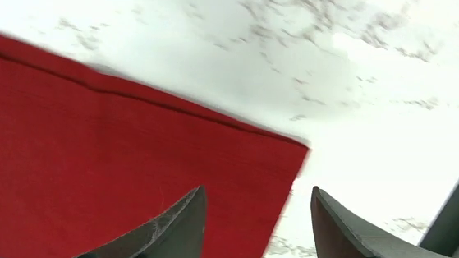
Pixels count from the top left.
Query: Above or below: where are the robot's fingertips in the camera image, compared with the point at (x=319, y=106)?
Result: Below.
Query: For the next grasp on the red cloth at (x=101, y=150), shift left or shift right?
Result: Left.
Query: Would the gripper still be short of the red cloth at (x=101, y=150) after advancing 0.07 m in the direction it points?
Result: Nope.
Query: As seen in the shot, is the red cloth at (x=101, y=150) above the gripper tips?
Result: Yep.
